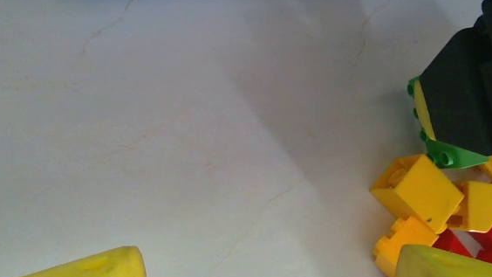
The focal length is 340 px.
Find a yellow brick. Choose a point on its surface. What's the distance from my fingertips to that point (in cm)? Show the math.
Where the fingertips would meet: pixel (270, 263), depth ≈ 9.4 cm
Yellow brick: pixel (413, 188), depth ≈ 20.7 cm
Forward = object depth - fingertip depth = 20.7 - 9.4 = 11.3 cm
Right of the fingertips ≈ 8.8 cm
Down from the fingertips ≈ -0.3 cm
Straight-line distance = √(forward² + right² + down²) = √(11.3² + 8.8² + (-0.3)²) = 14.3 cm
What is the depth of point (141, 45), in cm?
21.9
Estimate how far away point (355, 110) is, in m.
0.242
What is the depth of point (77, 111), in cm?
20.4
